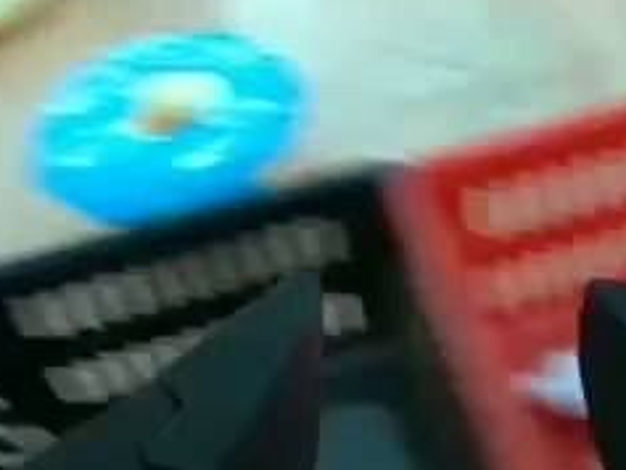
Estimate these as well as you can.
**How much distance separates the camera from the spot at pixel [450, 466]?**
The camera is 7.7in from the spot at pixel [450, 466].

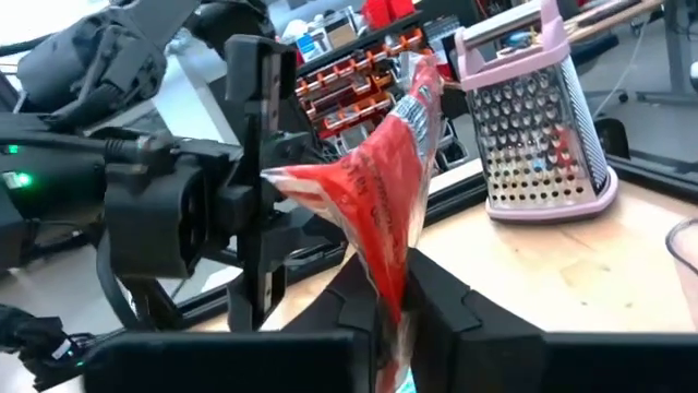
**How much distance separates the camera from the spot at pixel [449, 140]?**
The camera is 87.2in from the spot at pixel [449, 140].

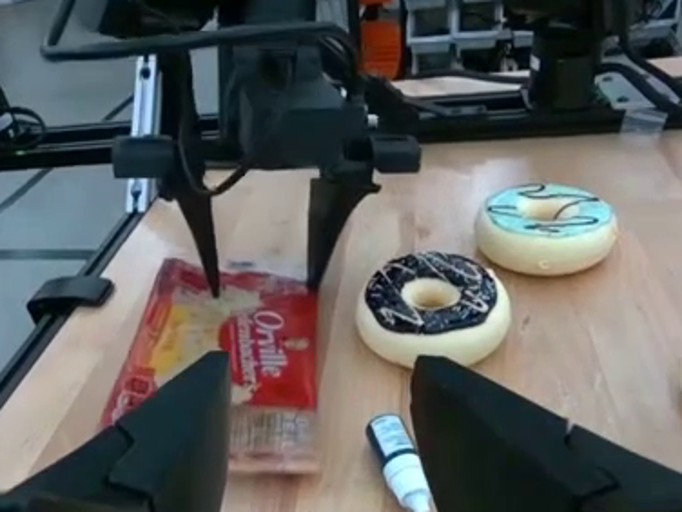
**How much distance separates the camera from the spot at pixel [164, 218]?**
The camera is 19.4in from the spot at pixel [164, 218].

